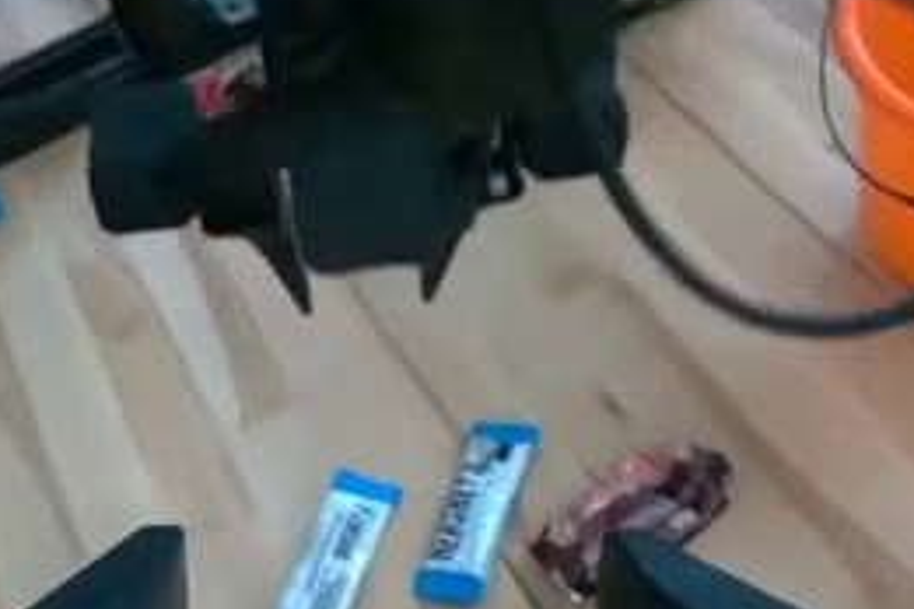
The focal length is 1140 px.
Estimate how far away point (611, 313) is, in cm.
57.1
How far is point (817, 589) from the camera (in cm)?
47.0
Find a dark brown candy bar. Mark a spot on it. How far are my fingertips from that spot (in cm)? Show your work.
Where the fingertips would meet: pixel (422, 592), depth: about 10.9 cm
Dark brown candy bar: pixel (656, 495), depth: about 49.3 cm
Ahead = object depth - fingertip depth = 49.3 - 10.9 = 38.4 cm
Right of the fingertips: about 13.9 cm
Down from the fingertips: about 2.4 cm
Total distance = sqrt(ahead^2 + right^2 + down^2) = sqrt(38.4^2 + 13.9^2 + 2.4^2) = 40.9 cm
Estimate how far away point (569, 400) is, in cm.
54.9
